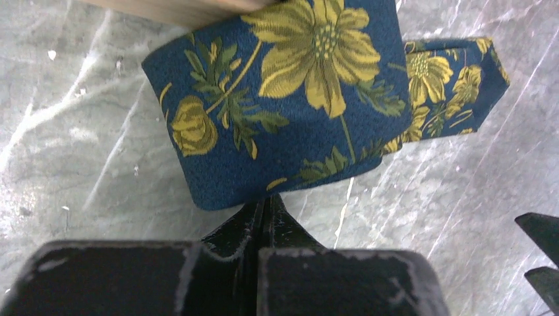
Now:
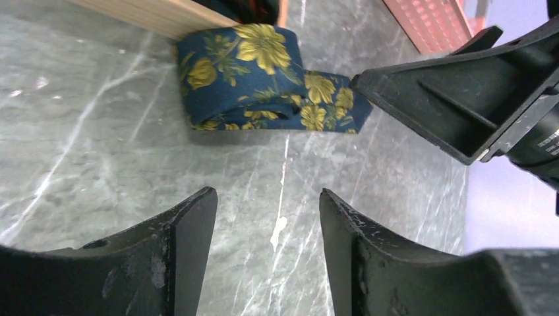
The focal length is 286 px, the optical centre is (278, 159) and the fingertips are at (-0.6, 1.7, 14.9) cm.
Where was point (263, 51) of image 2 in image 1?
[317, 62]
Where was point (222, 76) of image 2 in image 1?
[229, 138]
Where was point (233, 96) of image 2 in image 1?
[256, 180]
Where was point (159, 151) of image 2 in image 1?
[138, 217]
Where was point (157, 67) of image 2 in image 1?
[124, 78]
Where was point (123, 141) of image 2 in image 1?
[72, 211]
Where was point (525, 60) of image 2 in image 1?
out of view
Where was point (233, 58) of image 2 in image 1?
[247, 95]
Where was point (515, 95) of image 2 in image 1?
out of view
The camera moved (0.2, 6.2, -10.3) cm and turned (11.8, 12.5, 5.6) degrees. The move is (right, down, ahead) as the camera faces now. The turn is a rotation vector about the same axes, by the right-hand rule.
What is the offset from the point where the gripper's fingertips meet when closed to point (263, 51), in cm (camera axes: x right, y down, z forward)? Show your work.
Match in image 1: (317, 62)
Lens distortion: small
With the camera's turn undone = (317, 62) rotated by (-11.8, -12.5, -5.6) degrees = (247, 124)
Shift in y = 124 - 51 = 73 px
Pixels from centre = 124 - 159 = -35 px
Depth = (focal length * move down - pixels from centre * move ahead) / shift = (286 * 6.2 - (-35) * (-10.3)) / 73 = (1773.2 - 360.5) / 73 = 1412.7 / 73 = 19.4 cm
Right of the camera = (x - centre x) * depth / focal length = (263 - 278) * 19.4 / 286 = -1.0 cm
Down from the camera = (y - centre y) * depth / focal length = (51 - 159) * 19.4 / 286 = -7.3 cm
From the fingertips = (right, down, depth) - fingertips = (-1.0, -7.3, 19.4) - (-0.6, 1.7, 14.9) = (-0.4, -9.0, 4.5) cm
Between the fingers? no
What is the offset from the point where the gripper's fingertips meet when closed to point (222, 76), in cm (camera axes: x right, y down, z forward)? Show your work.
Match in image 1: (229, 138)
Lens distortion: small
With the camera's turn undone = (229, 138) rotated by (-11.8, -12.5, -5.6) degrees = (161, 206)
Shift in y = 206 - 76 = 130 px
Pixels from centre = 206 - 159 = 47 px
Depth = (focal length * move down - pixels from centre * move ahead) / shift = (286 * 6.2 - 47 * (-10.3)) / 130 = (1773.2 - (-484.1)) / 130 = 2257.3 / 130 = 17.4 cm
Right of the camera = (x - centre x) * depth / focal length = (222 - 278) * 17.4 / 286 = -3.4 cm
Down from the camera = (y - centre y) * depth / focal length = (76 - 159) * 17.4 / 286 = -5.0 cm
From the fingertips = (right, down, depth) - fingertips = (-3.4, -5.0, 17.4) - (-0.6, 1.7, 14.9) = (-2.8, -6.7, 2.5) cm
Between the fingers? no
